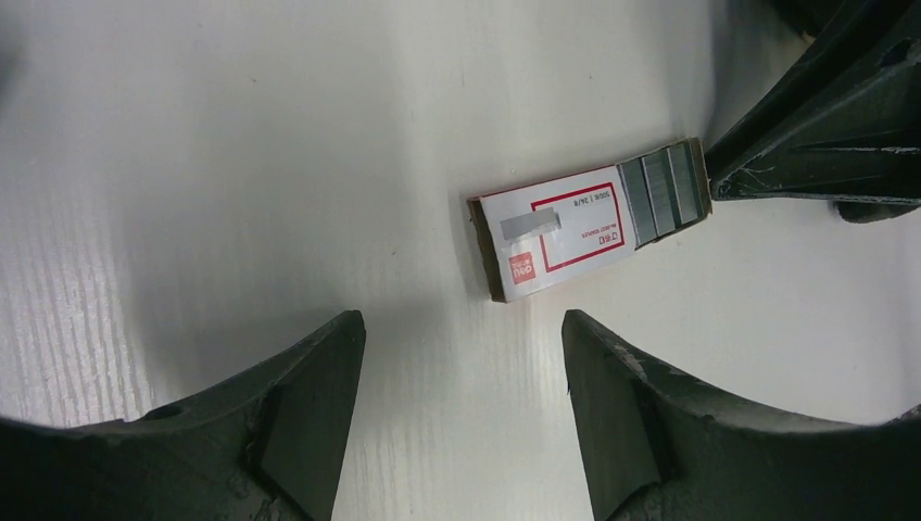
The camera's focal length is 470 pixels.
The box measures thirty-eight millimetres across.
